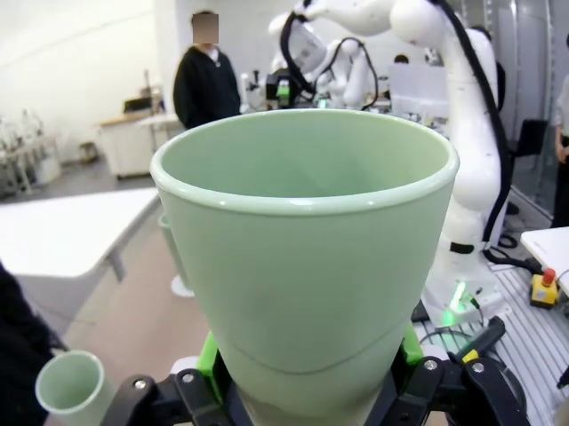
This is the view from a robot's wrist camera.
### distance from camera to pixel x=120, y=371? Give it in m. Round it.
I'd say 0.4 meters.

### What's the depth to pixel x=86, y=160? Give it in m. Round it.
4.8 meters or so.

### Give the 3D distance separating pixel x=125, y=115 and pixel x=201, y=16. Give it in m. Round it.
Around 2.5 meters.

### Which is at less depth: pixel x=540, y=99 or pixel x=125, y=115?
Pixel x=540, y=99.

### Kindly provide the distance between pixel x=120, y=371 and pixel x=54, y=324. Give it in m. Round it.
About 1.7 meters apart.

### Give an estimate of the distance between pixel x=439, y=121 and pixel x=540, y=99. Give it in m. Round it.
Close to 1.8 meters.

